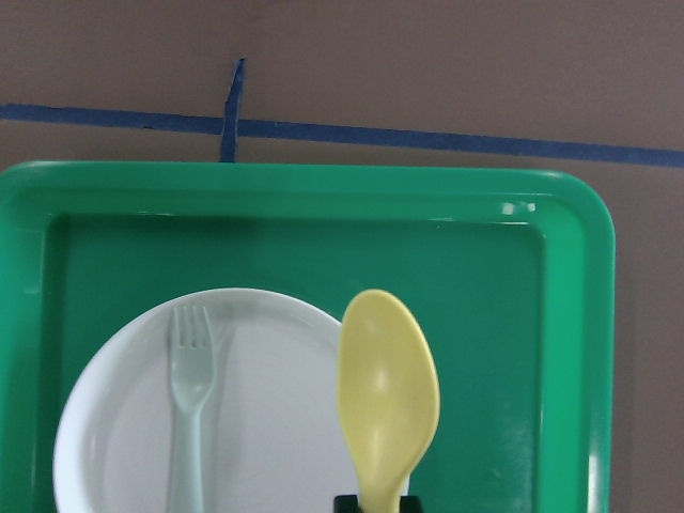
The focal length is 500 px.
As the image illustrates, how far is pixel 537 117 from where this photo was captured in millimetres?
285

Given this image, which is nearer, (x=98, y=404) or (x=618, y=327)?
(x=98, y=404)

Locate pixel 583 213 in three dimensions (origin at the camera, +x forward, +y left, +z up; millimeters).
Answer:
(258, -126, 24)

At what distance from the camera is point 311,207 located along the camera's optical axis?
271 mm

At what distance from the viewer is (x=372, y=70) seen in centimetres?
28.5

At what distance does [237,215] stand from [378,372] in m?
0.15

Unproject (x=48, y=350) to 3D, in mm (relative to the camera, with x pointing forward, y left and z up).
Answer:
(274, 163, -51)

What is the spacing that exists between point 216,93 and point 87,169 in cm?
8.4

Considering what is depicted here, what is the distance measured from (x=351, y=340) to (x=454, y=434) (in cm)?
14.9

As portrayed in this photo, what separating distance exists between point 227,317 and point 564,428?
0.19 metres

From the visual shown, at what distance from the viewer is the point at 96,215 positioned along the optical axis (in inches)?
10.79

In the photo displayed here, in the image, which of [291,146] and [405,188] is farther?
[291,146]

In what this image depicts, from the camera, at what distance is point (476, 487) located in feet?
0.92

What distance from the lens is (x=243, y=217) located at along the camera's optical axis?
27.7 centimetres

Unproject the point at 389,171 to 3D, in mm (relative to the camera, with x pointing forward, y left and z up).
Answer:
(253, -24, 44)

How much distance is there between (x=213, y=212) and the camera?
0.890ft

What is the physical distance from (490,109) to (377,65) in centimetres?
6.9

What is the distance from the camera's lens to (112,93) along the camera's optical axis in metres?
0.28

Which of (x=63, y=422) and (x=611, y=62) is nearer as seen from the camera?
(x=63, y=422)

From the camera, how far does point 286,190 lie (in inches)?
9.89

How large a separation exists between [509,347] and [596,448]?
6.5 cm
